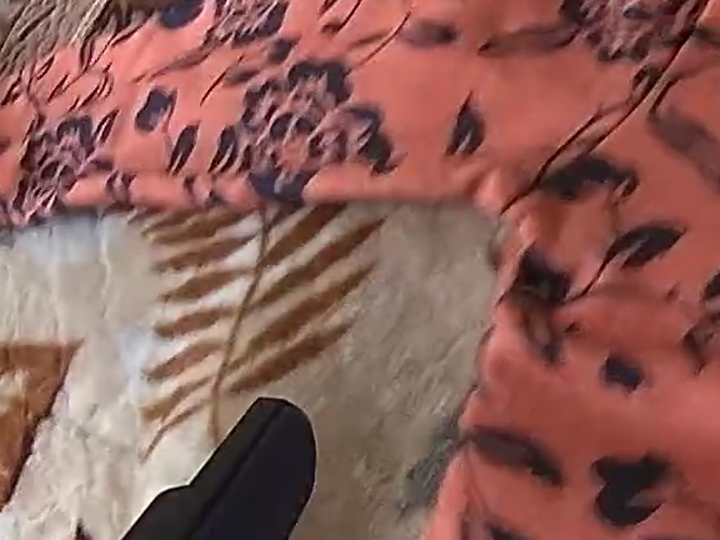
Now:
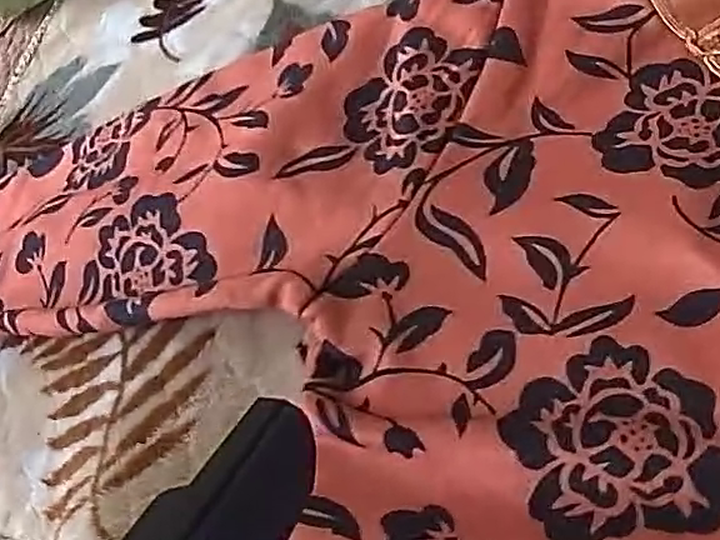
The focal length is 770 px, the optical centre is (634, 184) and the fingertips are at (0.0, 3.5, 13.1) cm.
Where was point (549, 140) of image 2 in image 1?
out of view
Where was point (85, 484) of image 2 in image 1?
[203, 384]
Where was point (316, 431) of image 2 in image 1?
[512, 356]
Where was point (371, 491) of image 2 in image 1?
[579, 432]
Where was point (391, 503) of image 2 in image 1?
[604, 447]
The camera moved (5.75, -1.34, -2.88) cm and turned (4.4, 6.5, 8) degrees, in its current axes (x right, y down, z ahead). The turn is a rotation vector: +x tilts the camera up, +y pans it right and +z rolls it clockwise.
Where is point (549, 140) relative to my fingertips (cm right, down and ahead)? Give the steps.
Match in image 1: out of view, so can't triangulate
Estimated depth: about 30.1 cm
Right of the camera = (x - centre x) * depth / focal length = (549 - 634) * 30.1 / 770 = -3.3 cm
Down from the camera = (y - centre y) * depth / focal length = (140 - 184) * 30.1 / 770 = -1.7 cm
Offset = (right, down, depth) - fingertips = (-3.3, -1.7, 30.1) - (0.0, 3.5, 13.1) = (-3.3, -5.2, 17.0) cm
Would closing now pinch that exact spot? no
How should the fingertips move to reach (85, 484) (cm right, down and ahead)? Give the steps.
Match in image 1: (203, 384)
Lens distortion: too large to triangulate
Estimated depth: about 22.0 cm
Right of the camera: about -20.8 cm
Down from the camera: about 11.4 cm
Offset = (right, down, depth) - fingertips = (-20.8, 11.4, 22.0) - (0.0, 3.5, 13.1) = (-20.8, 7.9, 8.9) cm
Would closing now pinch that exact spot? no
